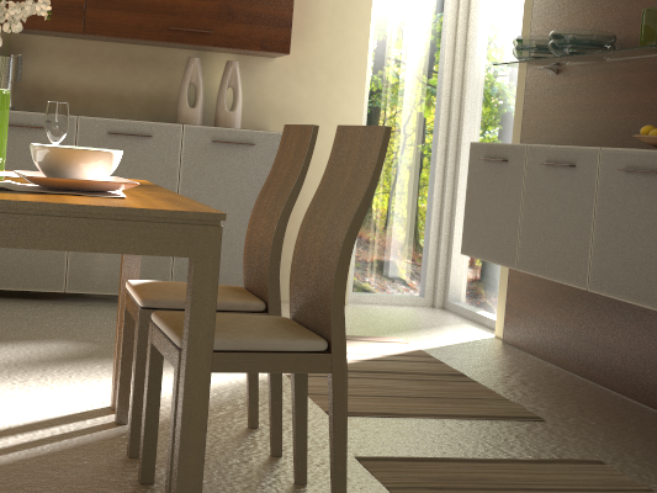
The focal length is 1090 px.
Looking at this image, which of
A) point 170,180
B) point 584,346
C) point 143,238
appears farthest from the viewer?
point 170,180

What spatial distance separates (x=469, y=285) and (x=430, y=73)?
134cm

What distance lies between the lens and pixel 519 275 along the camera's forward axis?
225 inches

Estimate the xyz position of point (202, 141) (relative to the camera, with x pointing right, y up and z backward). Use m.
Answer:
(-0.70, 0.59, -6.02)

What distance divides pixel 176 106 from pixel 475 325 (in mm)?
2135

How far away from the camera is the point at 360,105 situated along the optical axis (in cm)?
662

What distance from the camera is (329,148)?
6.59 m

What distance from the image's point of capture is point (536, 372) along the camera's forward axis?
512 cm

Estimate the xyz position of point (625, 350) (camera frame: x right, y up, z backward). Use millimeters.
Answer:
(1250, -436, -4760)

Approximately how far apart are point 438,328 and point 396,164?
120 cm

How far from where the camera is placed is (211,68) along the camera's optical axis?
20.8ft

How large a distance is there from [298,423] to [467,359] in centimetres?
233

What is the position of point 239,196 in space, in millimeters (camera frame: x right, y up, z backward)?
(-499, 280, -6118)

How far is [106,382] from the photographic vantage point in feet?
13.5

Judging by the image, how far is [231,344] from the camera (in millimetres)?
2647

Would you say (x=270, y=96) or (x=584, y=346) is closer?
(x=584, y=346)

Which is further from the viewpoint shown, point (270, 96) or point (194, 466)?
point (270, 96)

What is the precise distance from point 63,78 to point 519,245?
2.78 metres

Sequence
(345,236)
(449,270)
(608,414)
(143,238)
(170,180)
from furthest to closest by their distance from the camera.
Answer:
(449,270), (170,180), (608,414), (345,236), (143,238)

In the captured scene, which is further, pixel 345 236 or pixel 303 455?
pixel 303 455

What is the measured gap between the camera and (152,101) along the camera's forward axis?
6.25 meters

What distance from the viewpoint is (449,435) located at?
3.83 meters

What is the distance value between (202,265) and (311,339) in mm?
464
